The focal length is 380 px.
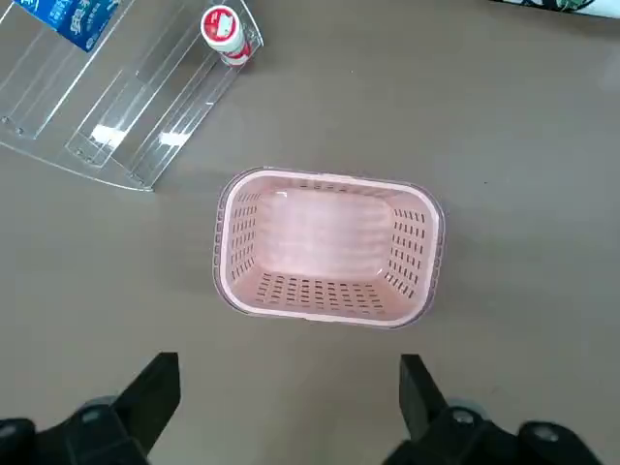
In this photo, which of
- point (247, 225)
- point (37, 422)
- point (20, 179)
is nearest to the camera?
point (247, 225)

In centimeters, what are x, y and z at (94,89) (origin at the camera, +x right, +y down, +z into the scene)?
(-36.3, -24.8, 62.2)

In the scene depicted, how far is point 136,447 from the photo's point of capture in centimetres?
7.9

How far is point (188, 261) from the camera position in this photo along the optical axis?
67.1 cm

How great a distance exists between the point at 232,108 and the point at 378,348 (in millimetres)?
501

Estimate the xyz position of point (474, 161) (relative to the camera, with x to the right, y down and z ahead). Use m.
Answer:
(0.286, -0.135, 0.660)

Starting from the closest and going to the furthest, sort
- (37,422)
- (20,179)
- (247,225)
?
(247,225)
(20,179)
(37,422)

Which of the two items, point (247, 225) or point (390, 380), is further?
point (390, 380)

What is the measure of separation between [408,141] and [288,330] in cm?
40.0

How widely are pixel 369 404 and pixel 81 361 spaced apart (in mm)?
544

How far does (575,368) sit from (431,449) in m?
0.825

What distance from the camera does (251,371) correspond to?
27.57 inches

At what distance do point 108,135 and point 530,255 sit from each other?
77.4 centimetres

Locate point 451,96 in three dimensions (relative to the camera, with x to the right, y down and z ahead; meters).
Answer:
(0.242, -0.244, 0.644)

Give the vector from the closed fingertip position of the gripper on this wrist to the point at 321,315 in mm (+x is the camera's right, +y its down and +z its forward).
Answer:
(21, 56, 360)

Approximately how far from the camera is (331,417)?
715 mm

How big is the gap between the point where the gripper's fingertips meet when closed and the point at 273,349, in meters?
0.565

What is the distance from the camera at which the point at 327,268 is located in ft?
2.204

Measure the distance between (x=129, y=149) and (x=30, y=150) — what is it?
0.167 meters

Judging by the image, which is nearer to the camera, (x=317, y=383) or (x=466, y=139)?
(x=466, y=139)

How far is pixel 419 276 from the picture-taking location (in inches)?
20.66

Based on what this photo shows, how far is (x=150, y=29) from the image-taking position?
0.612m

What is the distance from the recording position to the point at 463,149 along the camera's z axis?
0.657 meters

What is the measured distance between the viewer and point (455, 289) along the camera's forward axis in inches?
27.12

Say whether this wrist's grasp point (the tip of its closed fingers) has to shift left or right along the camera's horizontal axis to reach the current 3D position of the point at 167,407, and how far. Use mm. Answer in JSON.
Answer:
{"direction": "left", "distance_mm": 42}

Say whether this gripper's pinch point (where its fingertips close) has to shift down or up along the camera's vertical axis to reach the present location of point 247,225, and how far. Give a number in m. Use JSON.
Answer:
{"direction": "up", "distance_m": 0.071}
